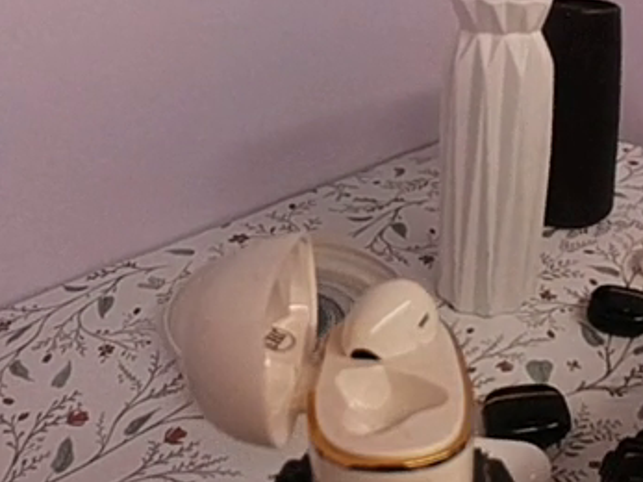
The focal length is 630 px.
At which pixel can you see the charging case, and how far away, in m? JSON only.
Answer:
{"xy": [390, 462], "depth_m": 0.072}

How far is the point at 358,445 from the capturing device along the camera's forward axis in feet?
0.243

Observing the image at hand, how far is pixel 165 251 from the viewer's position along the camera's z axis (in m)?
0.594

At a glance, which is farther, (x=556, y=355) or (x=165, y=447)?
(x=556, y=355)

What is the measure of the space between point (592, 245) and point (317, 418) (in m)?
0.537

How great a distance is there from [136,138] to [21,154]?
0.107 meters

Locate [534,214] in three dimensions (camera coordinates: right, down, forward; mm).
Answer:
(154, -18, 440)

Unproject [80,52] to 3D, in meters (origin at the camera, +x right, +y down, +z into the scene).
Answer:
(-0.206, -0.152, 0.490)

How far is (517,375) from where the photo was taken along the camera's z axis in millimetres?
418

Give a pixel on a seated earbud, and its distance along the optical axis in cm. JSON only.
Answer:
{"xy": [390, 321], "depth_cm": 9.3}

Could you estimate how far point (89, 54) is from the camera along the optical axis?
49.5 centimetres

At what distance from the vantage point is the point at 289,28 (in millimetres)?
605

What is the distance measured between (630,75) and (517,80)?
50.6 centimetres

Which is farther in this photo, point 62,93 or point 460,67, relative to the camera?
point 62,93

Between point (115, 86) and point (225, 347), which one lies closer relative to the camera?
point (225, 347)

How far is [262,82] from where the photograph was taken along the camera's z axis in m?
0.611

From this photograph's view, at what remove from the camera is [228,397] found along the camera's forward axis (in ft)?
0.245

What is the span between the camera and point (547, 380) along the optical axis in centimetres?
40.9

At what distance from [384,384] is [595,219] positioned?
0.559m
